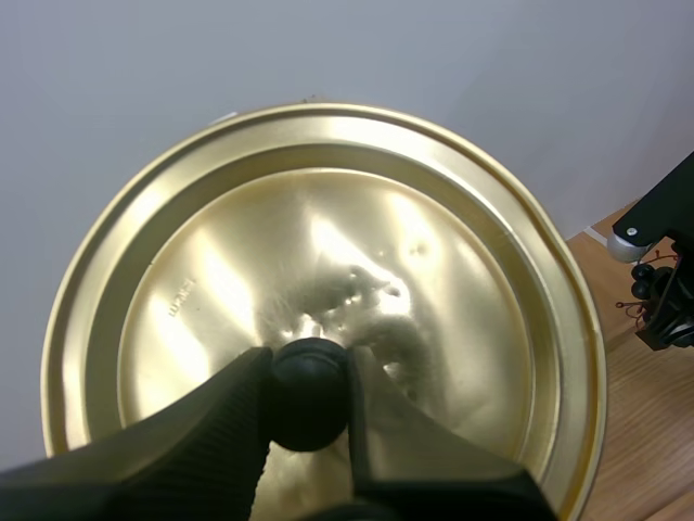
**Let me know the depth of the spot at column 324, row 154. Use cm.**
Around 14.1 centimetres.

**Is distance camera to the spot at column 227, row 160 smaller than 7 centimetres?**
no

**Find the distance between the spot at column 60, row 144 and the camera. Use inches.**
Depth: 10.6 inches.

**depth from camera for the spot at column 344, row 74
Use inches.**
Maybe 12.9 inches.

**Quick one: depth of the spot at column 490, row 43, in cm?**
About 36.8 centimetres from the camera.

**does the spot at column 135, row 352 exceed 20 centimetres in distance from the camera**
no

